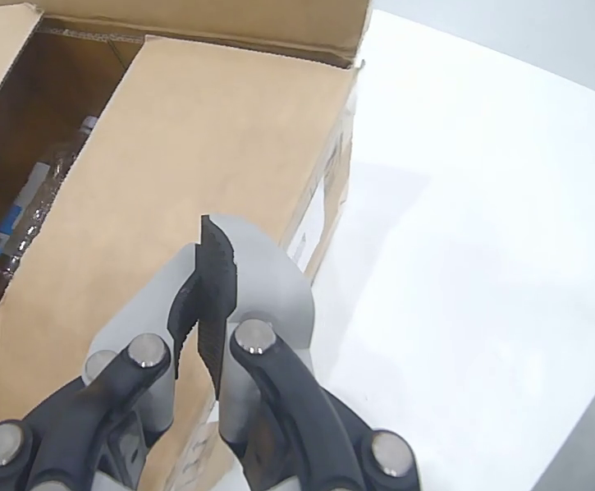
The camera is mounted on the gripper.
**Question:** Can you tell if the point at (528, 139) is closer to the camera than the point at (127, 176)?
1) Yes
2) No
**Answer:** 2

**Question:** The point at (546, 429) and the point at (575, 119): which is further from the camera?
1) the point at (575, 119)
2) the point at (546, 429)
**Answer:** 1

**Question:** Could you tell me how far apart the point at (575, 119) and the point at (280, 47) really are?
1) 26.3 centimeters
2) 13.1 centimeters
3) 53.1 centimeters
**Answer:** 1

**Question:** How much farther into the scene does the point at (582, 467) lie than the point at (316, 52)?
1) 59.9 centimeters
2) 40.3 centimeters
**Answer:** 1

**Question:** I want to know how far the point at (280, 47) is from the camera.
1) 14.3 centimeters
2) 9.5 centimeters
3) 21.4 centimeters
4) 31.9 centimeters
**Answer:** 3

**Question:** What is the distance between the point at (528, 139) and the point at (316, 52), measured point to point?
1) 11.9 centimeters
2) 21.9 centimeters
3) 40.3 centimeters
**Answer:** 2

